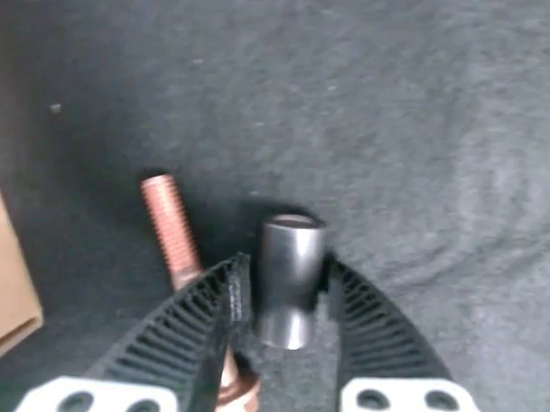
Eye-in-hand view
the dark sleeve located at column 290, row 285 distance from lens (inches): 4.7
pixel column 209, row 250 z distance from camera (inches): 5.4
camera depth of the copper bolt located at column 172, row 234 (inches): 5.1
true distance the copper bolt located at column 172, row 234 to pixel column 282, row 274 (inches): 1.5
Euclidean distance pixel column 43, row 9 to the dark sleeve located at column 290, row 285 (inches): 4.3
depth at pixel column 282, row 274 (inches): 4.7
